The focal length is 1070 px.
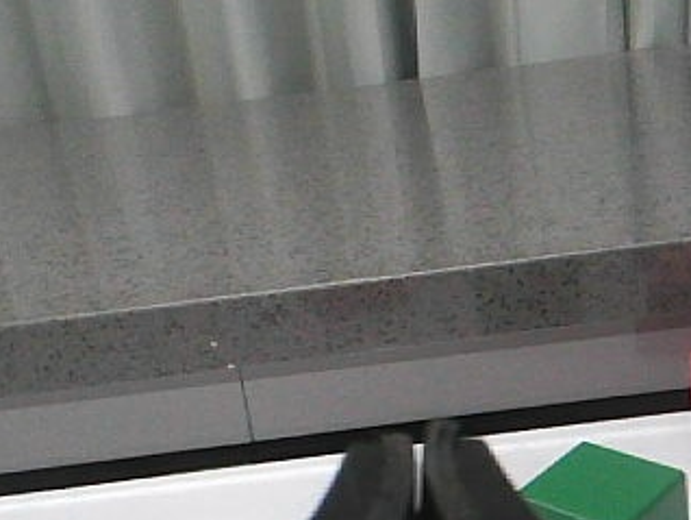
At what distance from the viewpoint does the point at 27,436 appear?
0.582 meters

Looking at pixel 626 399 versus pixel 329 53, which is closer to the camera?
pixel 626 399

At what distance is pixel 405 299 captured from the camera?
0.538m

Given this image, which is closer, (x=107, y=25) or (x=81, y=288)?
(x=81, y=288)

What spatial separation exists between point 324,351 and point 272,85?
0.603 metres

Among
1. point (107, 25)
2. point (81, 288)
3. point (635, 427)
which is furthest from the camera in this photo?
point (107, 25)

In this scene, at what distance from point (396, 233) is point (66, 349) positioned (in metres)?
0.186

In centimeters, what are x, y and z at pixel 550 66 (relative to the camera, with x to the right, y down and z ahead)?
(20.4, -19.2, 105.3)

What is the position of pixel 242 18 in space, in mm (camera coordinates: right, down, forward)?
(-102, -241, 1082)

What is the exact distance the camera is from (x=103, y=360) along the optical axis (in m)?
0.562

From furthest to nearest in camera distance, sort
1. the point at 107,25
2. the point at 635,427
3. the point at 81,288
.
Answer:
the point at 107,25
the point at 81,288
the point at 635,427

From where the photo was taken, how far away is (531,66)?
3.506ft

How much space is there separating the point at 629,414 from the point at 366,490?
48.5 cm

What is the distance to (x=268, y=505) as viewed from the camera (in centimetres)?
53.2

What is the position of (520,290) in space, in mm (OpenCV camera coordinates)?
(88, 15, 532)

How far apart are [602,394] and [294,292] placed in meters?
0.169

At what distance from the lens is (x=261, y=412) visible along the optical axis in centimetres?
56.8

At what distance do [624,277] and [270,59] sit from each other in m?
0.648

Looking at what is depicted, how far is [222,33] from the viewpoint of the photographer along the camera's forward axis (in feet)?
3.630

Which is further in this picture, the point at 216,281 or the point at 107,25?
the point at 107,25

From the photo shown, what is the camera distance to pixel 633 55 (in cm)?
104.1

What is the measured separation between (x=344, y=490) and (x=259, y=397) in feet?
1.545

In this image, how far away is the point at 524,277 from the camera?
0.529m
